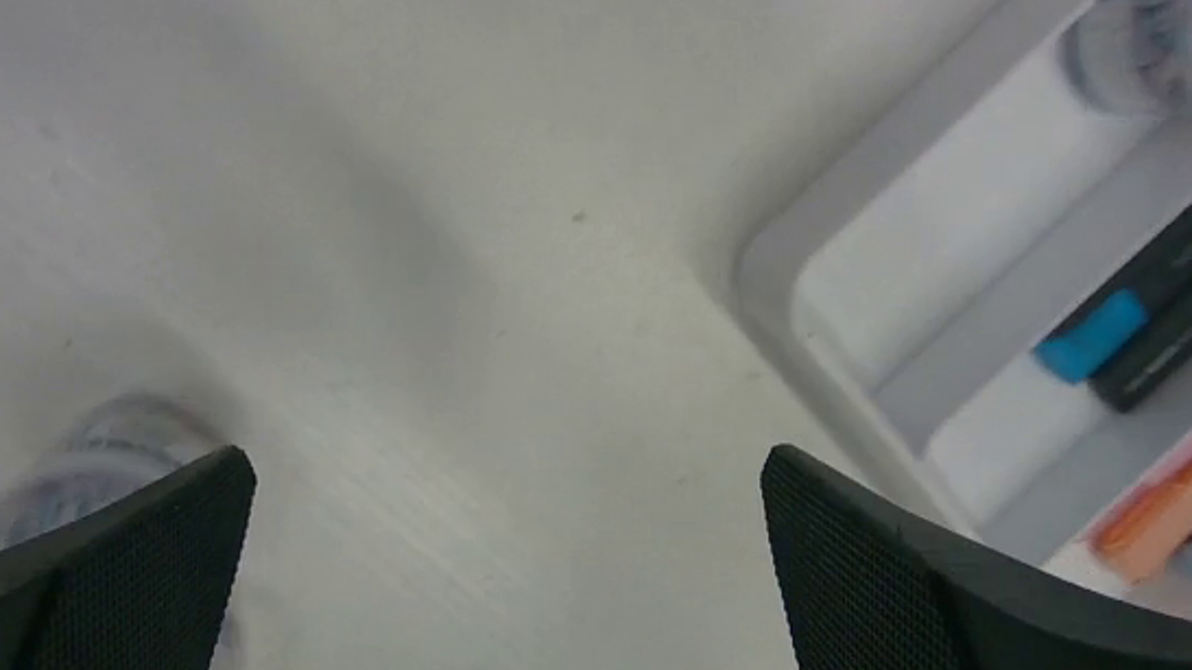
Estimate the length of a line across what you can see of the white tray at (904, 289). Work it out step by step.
Physical span ≈ 13.3 cm
Opposite edges: (760, 230), (1158, 230)
Span in the image = 1158 − 760 = 398 px
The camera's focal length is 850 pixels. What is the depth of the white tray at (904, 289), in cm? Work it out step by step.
Depth = focal length × physical span / span in the image = 850 × 13.3 / 398 = 28.4 cm
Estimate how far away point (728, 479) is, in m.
0.302
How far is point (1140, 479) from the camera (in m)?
0.307
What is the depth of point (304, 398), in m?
0.266
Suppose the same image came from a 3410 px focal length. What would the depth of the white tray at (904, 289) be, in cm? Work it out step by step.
Depth = focal length × physical span / span in the image = 3410 × 13.3 / 398 = 114.0 cm
